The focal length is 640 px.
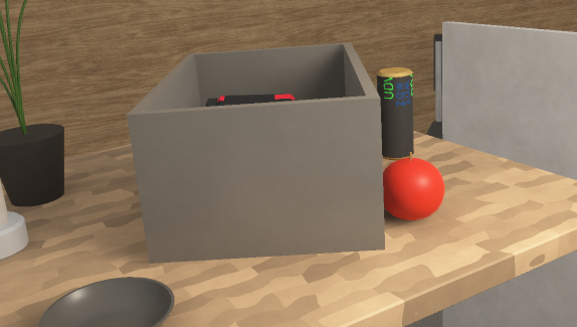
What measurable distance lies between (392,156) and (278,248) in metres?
0.331

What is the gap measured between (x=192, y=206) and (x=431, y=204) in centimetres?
27.2

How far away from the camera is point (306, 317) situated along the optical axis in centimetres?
58.7

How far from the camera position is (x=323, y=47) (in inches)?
39.12

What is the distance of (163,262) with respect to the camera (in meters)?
0.709

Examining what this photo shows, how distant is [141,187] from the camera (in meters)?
0.680

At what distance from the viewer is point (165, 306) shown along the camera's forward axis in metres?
0.593

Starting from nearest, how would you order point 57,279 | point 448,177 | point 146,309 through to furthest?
point 146,309, point 57,279, point 448,177

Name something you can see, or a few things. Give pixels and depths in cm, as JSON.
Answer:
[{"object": "can", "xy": [396, 112], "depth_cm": 94.2}, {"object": "bowl", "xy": [107, 316], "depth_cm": 60.5}]

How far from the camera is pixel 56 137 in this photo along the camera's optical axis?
0.890m

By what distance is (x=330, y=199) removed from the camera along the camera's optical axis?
0.682m

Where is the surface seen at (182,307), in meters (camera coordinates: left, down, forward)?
(0.102, 0.138, 0.619)

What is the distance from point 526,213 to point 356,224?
0.721 ft

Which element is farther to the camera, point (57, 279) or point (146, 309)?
point (57, 279)

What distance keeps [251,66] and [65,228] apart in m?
0.377

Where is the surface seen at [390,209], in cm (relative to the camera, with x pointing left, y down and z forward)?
(-12.0, 5.4, 75.1)

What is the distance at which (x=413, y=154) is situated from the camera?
992 mm

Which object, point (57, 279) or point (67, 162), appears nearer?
point (57, 279)
